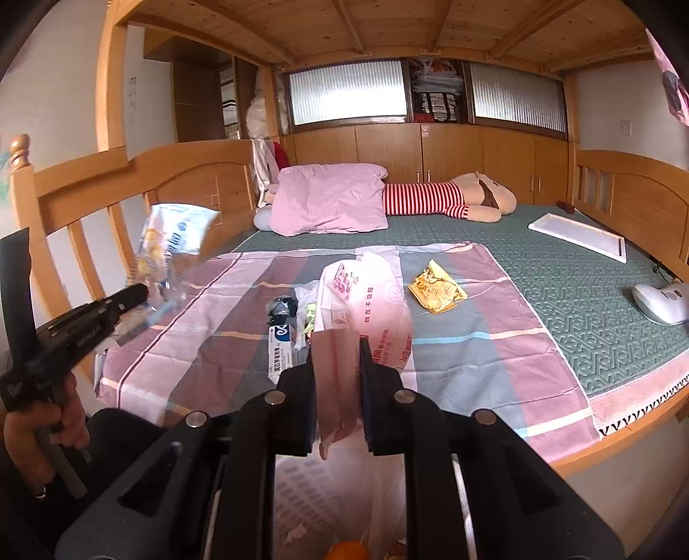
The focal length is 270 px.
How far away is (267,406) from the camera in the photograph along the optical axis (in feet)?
0.237

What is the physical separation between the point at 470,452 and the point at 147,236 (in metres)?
0.294

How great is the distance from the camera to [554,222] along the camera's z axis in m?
0.975

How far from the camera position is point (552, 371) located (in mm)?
315

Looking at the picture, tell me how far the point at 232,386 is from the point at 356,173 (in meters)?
1.064

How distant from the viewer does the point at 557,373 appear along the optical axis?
309 millimetres

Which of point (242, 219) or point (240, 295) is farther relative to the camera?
point (242, 219)

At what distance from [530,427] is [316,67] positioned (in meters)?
1.854

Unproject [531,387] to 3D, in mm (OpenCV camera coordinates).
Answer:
(291, 166, 305)

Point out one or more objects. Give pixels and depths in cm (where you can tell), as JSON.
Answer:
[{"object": "striped sheet", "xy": [474, 345], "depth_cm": 41.4}, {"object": "yellow wrapper", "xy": [435, 287], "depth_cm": 51.6}, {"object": "liner", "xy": [327, 508]}, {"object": "striped plush toy", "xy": [448, 198], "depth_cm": 112.2}, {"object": "pink paper bag", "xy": [366, 302], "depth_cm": 15.6}, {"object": "pink pillow", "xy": [332, 198], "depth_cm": 108.1}]

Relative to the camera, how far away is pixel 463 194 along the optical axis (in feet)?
3.623

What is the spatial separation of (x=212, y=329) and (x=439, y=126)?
1.513 metres

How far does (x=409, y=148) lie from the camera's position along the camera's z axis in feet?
4.507

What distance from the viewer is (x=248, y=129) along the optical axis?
1.492 m

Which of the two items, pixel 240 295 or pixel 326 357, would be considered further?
pixel 240 295

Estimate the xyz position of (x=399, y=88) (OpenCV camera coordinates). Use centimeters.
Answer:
(35.3, -115.9, 126.8)

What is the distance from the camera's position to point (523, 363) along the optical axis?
350 mm

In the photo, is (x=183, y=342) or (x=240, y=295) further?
(x=240, y=295)
